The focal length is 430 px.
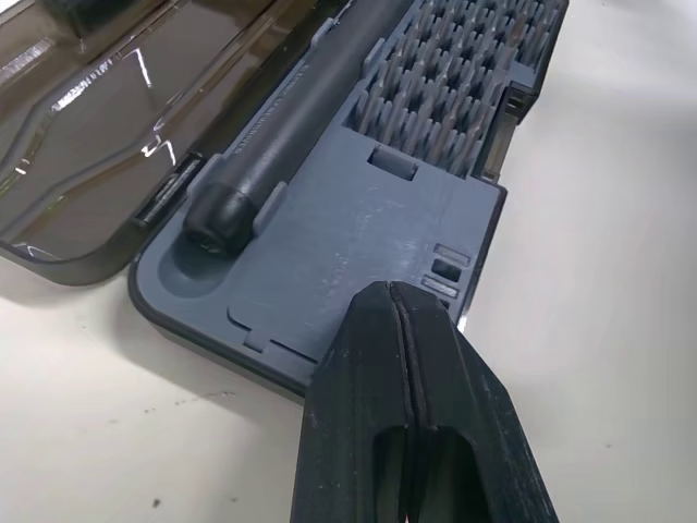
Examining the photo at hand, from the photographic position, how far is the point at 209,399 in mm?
101

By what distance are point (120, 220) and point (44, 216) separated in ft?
0.065

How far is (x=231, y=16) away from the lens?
15.9cm

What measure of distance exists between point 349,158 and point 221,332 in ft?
0.193

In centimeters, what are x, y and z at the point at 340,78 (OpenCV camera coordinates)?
(-0.3, -5.5, 12.9)

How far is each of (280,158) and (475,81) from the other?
0.077 metres

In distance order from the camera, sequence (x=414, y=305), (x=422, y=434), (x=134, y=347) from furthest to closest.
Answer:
1. (x=134, y=347)
2. (x=414, y=305)
3. (x=422, y=434)

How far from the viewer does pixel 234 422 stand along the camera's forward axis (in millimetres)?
100

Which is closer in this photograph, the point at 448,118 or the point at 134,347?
the point at 134,347

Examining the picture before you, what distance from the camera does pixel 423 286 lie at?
10.5cm

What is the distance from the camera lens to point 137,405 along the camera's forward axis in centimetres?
10.0

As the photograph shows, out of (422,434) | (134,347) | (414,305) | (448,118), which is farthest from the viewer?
(448,118)

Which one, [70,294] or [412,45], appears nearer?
[70,294]

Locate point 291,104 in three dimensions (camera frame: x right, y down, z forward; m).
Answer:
(-0.016, -0.044, 0.118)

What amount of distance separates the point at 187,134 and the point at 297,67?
0.131 feet

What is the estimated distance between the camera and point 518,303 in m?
0.124

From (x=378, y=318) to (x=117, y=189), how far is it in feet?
0.286

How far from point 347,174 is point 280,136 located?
2.1 centimetres

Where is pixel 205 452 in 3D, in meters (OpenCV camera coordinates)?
(-0.033, 0.044, 0.097)

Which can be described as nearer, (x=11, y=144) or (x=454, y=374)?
(x=454, y=374)

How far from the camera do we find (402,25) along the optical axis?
5.97 inches

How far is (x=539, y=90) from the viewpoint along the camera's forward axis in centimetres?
14.6

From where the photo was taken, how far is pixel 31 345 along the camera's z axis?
10.4cm
